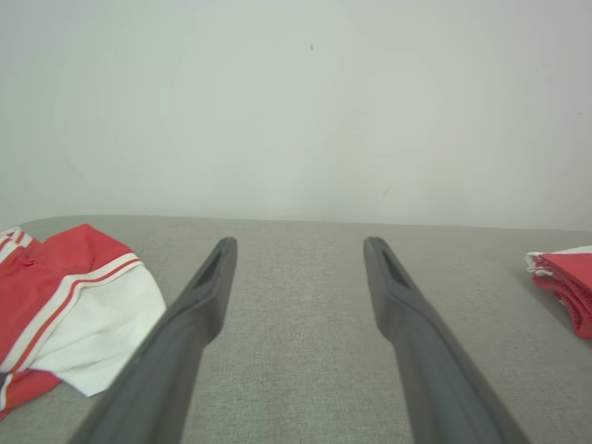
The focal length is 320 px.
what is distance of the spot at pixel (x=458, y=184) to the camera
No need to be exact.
approx. 0.66 meters
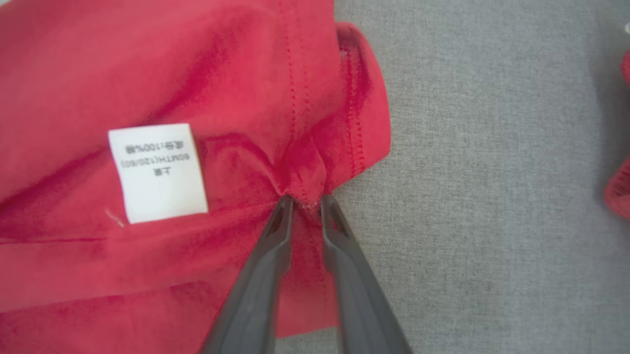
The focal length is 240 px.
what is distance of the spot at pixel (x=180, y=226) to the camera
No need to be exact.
approx. 0.09 meters
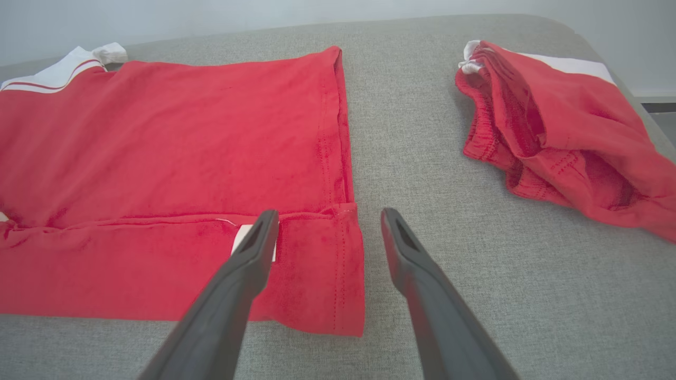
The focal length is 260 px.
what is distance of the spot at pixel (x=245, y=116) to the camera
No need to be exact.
approx. 0.23 meters
